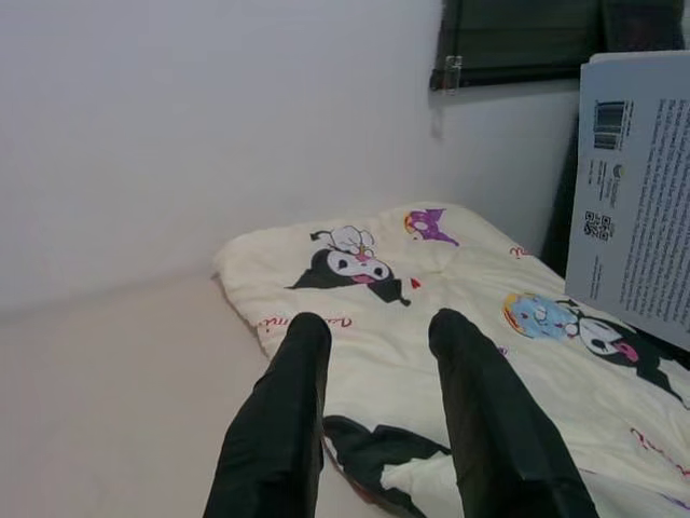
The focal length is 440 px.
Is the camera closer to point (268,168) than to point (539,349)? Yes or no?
No.

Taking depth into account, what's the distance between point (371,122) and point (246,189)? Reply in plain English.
Approximately 295 mm.

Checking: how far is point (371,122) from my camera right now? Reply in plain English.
Around 919 mm.

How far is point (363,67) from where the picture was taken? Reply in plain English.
Depth: 862 mm.

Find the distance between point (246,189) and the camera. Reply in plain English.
Looks like 858 mm.

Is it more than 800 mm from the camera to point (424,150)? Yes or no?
Yes.

